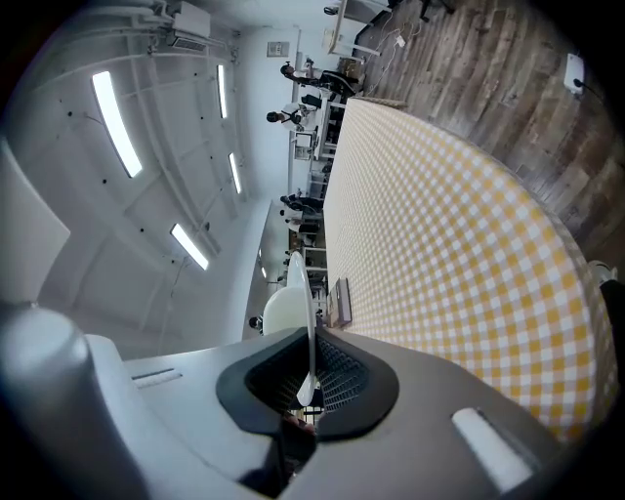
[request] So is pixel (348,318) further from the camera than 60 cm, would you say? Reply YES or NO.
[reply] NO
[request] If you stretched a string from pixel (412,336) straight to pixel (430,219), how long would it be (cm)?
[reply] 18.7 cm
[request] Is pixel (345,212) nearer to the camera than pixel (412,336), or the other way round?
[reply] pixel (412,336)
